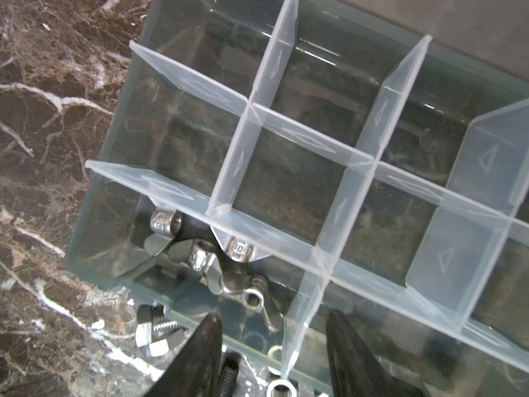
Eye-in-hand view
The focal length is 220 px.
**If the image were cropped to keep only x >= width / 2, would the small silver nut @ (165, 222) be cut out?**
yes

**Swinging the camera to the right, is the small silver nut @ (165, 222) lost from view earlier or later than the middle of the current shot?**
earlier

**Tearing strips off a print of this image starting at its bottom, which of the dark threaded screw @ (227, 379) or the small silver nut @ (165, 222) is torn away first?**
the dark threaded screw

